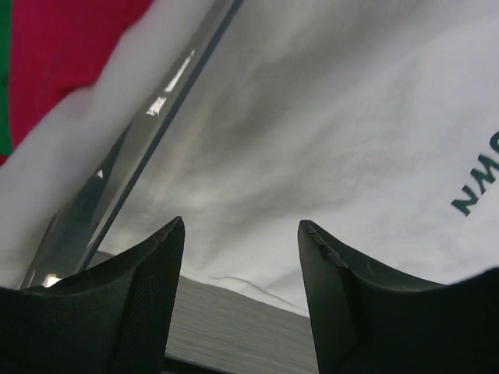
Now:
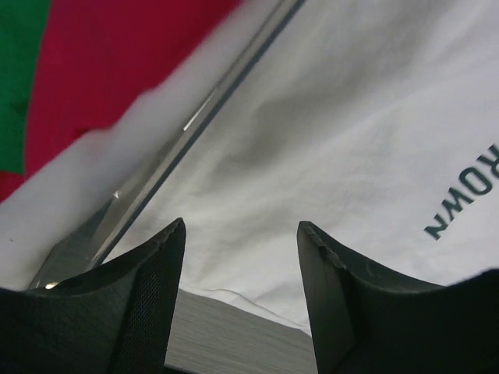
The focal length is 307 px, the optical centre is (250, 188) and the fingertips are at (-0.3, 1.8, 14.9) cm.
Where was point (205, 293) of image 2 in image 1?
[211, 281]
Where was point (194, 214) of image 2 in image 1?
[193, 195]
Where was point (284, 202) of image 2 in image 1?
[290, 178]
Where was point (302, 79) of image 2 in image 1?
[300, 34]
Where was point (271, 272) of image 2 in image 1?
[281, 257]
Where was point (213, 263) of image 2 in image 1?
[217, 249]
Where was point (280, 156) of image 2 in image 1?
[282, 125]
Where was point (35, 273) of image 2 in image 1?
[31, 257]
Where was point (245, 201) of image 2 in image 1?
[247, 179]
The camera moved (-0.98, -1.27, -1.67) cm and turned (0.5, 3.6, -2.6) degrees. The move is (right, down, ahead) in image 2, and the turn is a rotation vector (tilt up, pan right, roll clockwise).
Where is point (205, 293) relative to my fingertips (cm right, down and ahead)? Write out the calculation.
In image 1: (211, 281)
Lens distortion: small
Without the rotation = (211, 281) rotated by (-0.5, -3.6, 2.6) degrees = (187, 283)
Shift in x = 187 − 205 = -18 px
Pixels from centre = 187 − 250 = -63 px
Depth = (focal length × move right − pixels from centre × move ahead) ÷ shift = (307 × (-0.98) − (-63) × (-1.67)) ÷ (-18) = (-300.86 − 105.21) ÷ (-18) = -406.07 ÷ (-18) = 22.6 cm
Right of the camera = (x − centre x) × depth ÷ focal length = (205 − 250) × 22.6 ÷ 307 = -3.3 cm
Down from the camera = (y − centre y) × depth ÷ focal length = (293 − 188) × 22.6 ÷ 307 = 7.7 cm
Offset = (right, down, depth) − fingertips = (-3.3, 7.7, 22.6) − (-0.3, 1.8, 14.9) = (-3.0, 5.9, 7.7) cm
Would the fingertips close on that exact spot? no
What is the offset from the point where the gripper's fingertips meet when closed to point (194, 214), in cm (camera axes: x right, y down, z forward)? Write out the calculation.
In image 1: (193, 195)
Lens distortion: small
Without the rotation = (193, 195) rotated by (-0.5, -3.6, 2.6) degrees = (172, 195)
Shift in x = 172 − 194 = -22 px
Pixels from centre = 172 − 250 = -78 px
Depth = (focal length × move right − pixels from centre × move ahead) ÷ shift = (307 × (-0.98) − (-78) × (-1.67)) ÷ (-22) = (-300.86 − 130.26) ÷ (-22) = -431.12 ÷ (-22) = 19.6 cm
Right of the camera = (x − centre x) × depth ÷ focal length = (194 − 250) × 19.6 ÷ 307 = -3.6 cm
Down from the camera = (y − centre y) × depth ÷ focal length = (214 − 188) × 19.6 ÷ 307 = 1.7 cm
Offset = (right, down, depth) − fingertips = (-3.6, 1.7, 19.6) − (-0.3, 1.8, 14.9) = (-3.3, -0.1, 4.7) cm
Would the fingertips close on that exact spot? no
